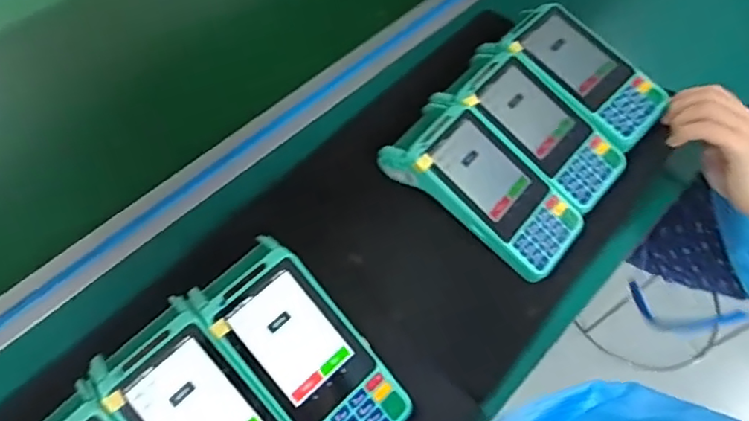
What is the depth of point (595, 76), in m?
0.522
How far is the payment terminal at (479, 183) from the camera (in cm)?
49.0
